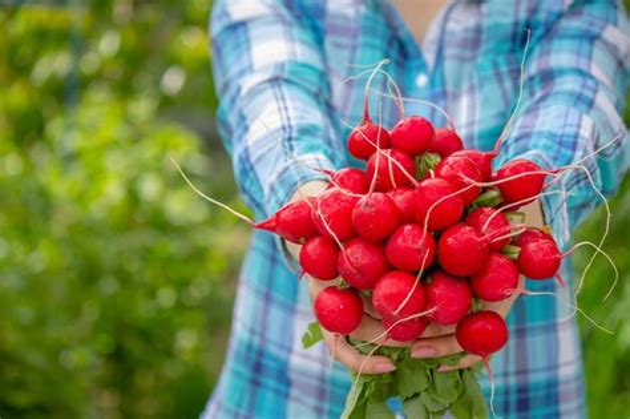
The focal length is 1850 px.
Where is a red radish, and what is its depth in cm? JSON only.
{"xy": [291, 221], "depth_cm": 122.7}
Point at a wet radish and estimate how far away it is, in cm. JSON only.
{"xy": [447, 298], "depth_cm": 117.0}
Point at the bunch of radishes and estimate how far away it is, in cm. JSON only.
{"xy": [420, 236], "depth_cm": 115.9}
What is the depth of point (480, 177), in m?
1.200
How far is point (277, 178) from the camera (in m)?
1.332
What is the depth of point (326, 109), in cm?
142.8
